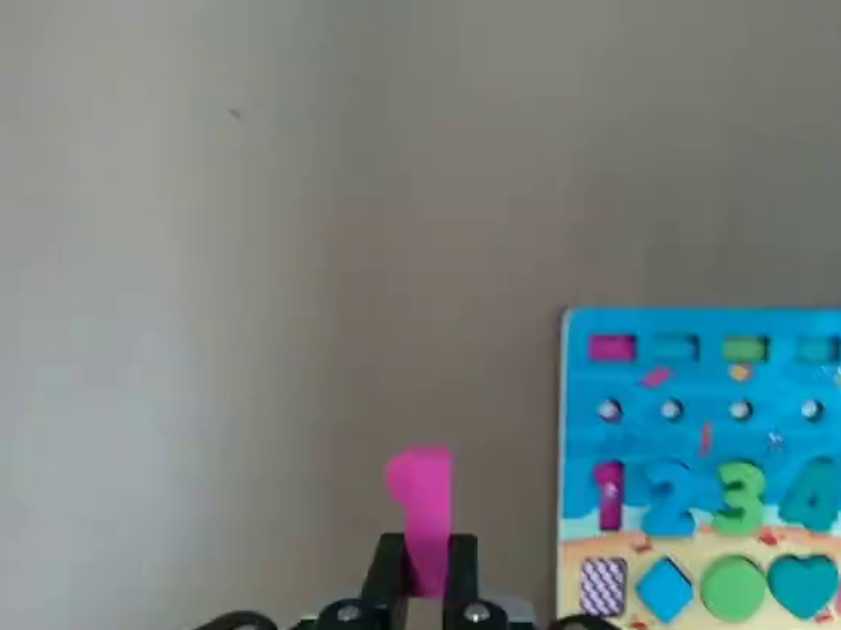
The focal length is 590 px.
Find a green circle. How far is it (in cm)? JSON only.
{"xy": [731, 586], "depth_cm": 31.3}
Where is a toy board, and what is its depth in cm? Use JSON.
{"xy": [753, 461], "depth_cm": 31.1}
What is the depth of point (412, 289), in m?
0.301
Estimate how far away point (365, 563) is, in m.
0.317
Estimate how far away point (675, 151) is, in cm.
29.8
